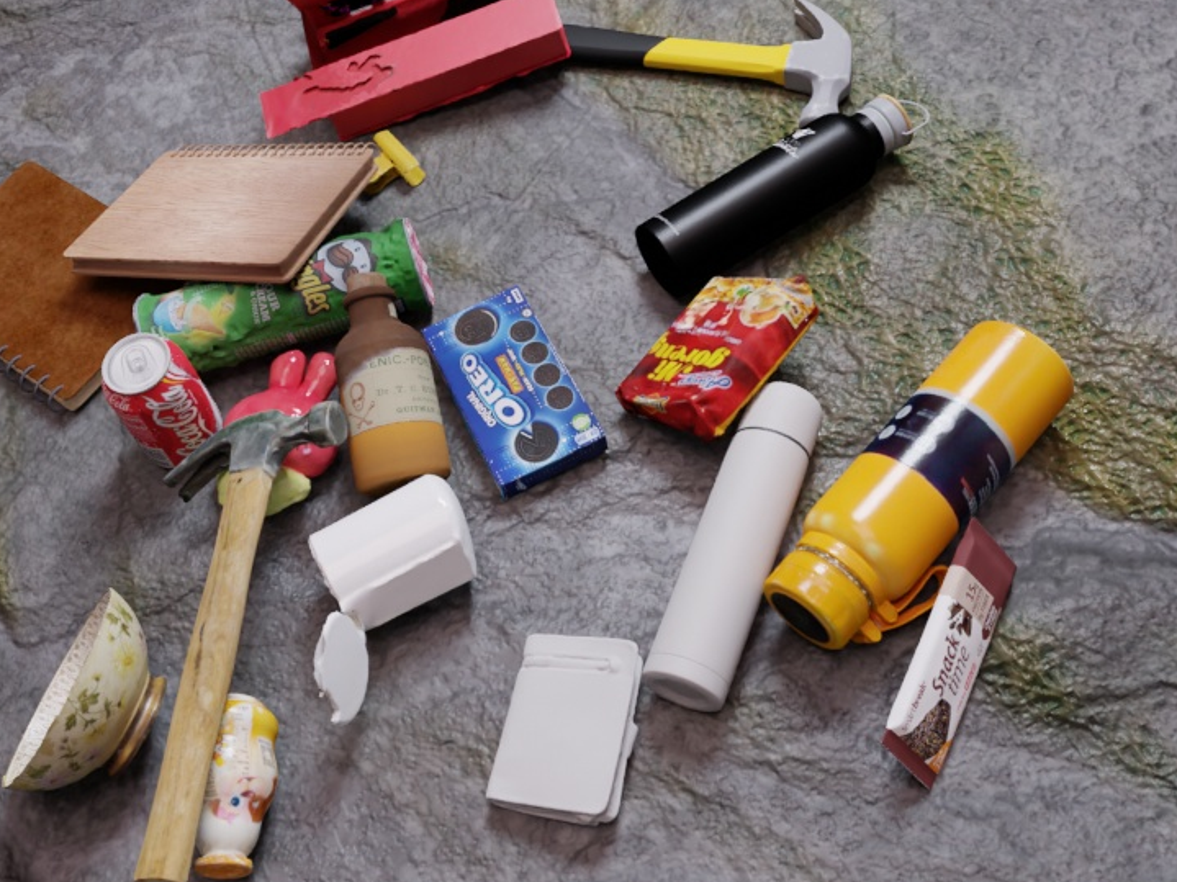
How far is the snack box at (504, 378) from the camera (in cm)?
108.1
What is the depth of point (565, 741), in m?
0.92
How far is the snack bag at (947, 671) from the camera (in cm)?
90.0
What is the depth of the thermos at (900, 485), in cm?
94.3
